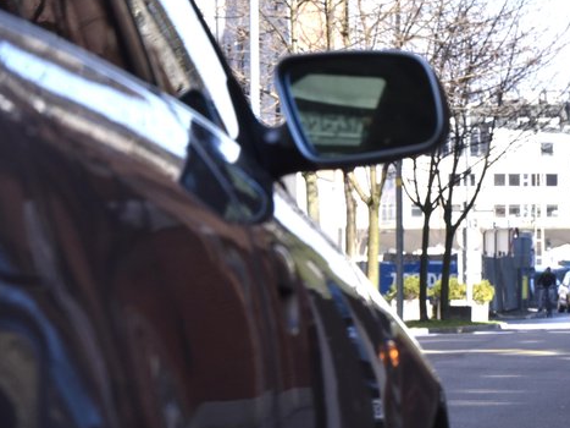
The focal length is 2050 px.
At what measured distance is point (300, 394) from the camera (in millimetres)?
2811

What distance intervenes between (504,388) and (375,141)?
17.0 m

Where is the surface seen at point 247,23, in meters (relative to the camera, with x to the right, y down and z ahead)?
(-0.72, -3.63, 39.09)

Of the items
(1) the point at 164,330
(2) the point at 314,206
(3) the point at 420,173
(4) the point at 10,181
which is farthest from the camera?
(3) the point at 420,173

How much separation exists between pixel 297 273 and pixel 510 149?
47.7 metres

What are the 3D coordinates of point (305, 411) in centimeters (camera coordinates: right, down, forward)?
(3, 27, 283)

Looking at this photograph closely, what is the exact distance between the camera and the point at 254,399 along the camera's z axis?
2.48 meters

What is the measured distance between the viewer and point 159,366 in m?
2.07

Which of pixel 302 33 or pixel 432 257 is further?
pixel 432 257

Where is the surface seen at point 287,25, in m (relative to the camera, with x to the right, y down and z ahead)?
(0.05, -3.63, 39.44)

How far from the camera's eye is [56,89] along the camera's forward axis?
2029mm

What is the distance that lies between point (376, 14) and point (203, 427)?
37.5 m

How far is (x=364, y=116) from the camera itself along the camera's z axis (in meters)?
3.04

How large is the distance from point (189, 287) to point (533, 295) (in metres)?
76.5

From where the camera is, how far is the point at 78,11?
2541 mm

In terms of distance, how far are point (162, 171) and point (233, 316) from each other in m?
0.24

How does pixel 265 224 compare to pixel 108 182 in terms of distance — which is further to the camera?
pixel 265 224

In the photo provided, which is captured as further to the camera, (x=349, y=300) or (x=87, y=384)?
(x=349, y=300)

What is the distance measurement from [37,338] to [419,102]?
4.60 ft

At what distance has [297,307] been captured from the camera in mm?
2945

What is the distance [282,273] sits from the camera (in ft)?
9.55

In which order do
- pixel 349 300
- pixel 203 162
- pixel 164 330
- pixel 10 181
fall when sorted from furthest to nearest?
pixel 349 300
pixel 203 162
pixel 164 330
pixel 10 181

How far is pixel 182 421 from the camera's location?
2117 mm
